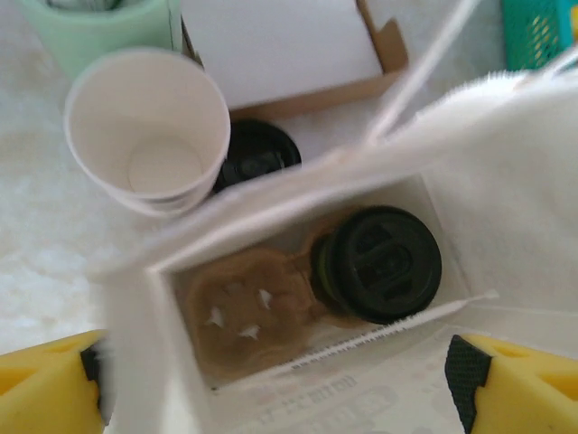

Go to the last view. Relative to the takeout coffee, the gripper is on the left.
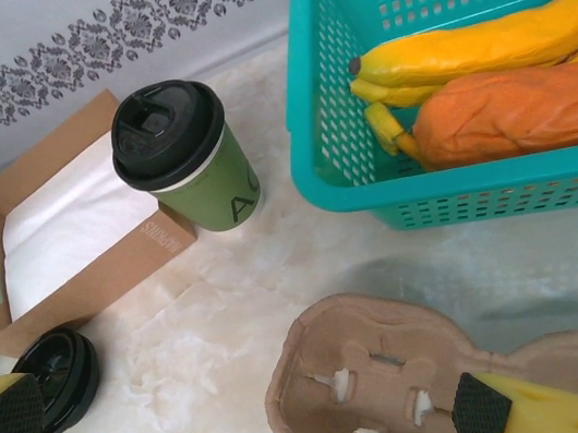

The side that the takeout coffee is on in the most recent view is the left.
